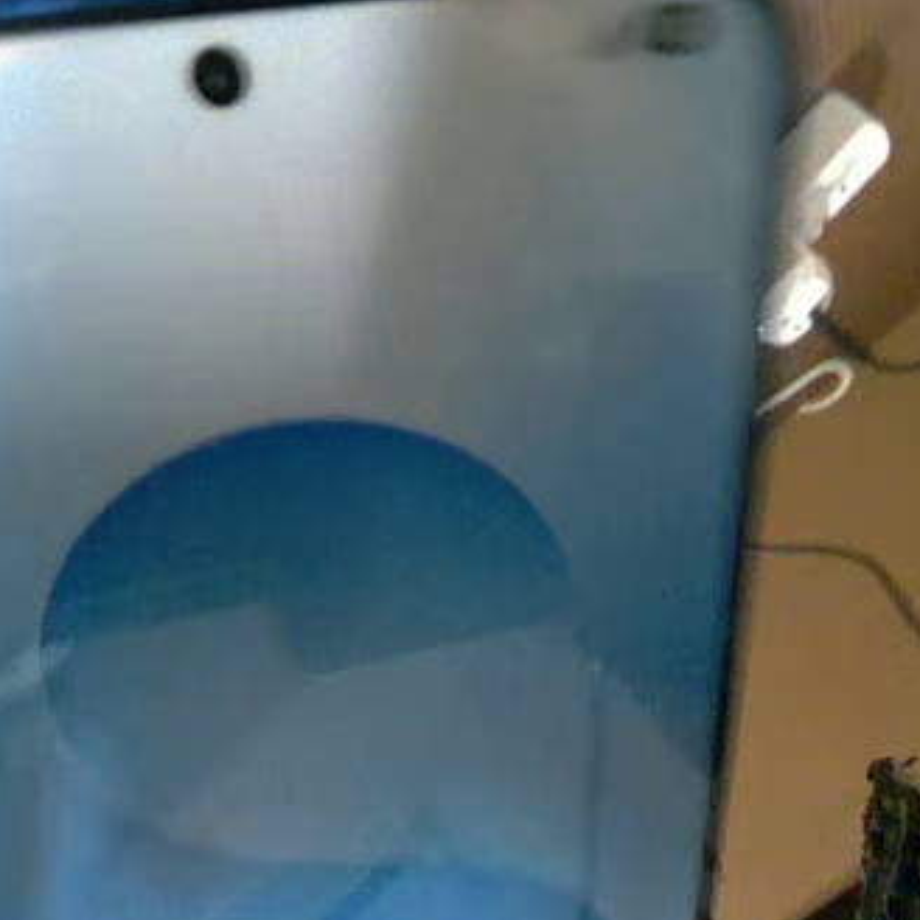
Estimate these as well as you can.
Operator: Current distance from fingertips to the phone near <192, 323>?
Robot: about 6.0 cm
